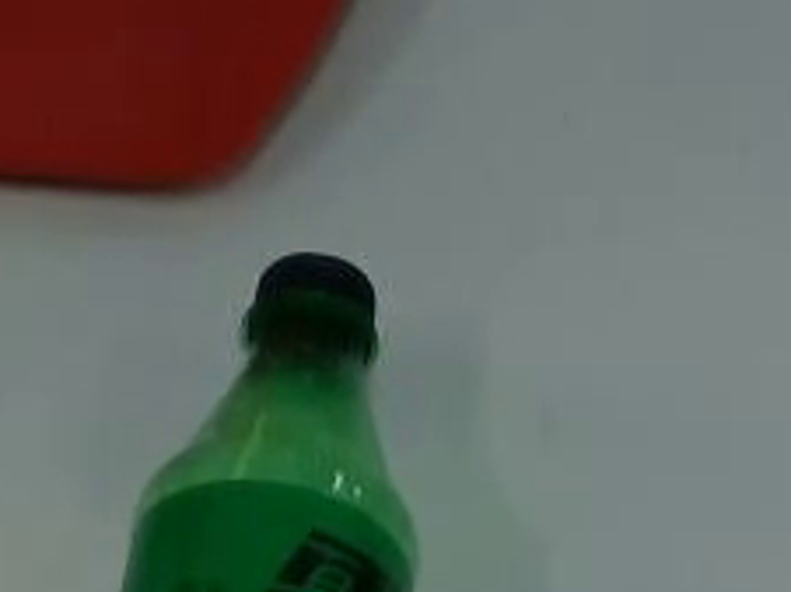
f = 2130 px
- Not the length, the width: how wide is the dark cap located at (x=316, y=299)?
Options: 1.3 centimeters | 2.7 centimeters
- 2.7 centimeters
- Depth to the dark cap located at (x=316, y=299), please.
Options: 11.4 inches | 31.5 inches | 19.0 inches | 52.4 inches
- 19.0 inches
